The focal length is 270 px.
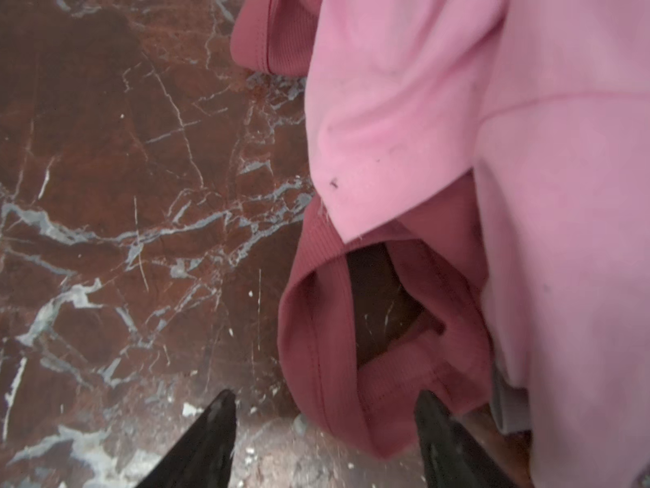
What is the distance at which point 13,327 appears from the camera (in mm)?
126

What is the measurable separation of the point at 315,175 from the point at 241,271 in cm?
5.8

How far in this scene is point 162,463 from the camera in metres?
0.06

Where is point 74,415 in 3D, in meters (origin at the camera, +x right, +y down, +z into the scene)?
(-0.113, 0.073, 0.122)

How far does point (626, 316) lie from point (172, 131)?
0.601ft

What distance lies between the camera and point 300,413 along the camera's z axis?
0.410 feet

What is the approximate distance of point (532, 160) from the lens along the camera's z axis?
0.07 m

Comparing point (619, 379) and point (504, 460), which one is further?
point (504, 460)

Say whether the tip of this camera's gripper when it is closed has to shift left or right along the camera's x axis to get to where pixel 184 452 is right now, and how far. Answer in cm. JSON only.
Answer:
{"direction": "left", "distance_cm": 3.3}

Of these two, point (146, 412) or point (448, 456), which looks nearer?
point (448, 456)

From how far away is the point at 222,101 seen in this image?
0.470 feet

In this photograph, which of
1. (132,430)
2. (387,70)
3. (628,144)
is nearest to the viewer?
(628,144)

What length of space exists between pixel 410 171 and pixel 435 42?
34 mm

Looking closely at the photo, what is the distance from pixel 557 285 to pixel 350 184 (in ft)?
0.22

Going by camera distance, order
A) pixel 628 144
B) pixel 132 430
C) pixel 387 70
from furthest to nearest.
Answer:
pixel 132 430 > pixel 387 70 > pixel 628 144

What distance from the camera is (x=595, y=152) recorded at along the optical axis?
6.7 centimetres

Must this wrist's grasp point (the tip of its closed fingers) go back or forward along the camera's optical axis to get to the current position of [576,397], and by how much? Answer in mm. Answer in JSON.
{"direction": "back", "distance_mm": 19}

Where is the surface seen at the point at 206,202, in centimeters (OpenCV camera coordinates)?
(-5.9, -1.9, 13.6)

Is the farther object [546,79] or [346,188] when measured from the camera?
[346,188]

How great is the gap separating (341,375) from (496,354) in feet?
0.19

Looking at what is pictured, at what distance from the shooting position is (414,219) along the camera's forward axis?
0.326ft

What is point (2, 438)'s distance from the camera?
0.12 meters

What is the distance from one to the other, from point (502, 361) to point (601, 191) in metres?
0.06

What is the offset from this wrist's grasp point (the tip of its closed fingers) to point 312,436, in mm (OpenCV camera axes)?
(-4, 31, 30)

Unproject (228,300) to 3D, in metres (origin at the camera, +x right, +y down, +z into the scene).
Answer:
(-0.046, 0.025, 0.130)

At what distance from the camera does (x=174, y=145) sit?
0.14 metres

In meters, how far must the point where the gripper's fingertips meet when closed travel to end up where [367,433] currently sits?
0.04
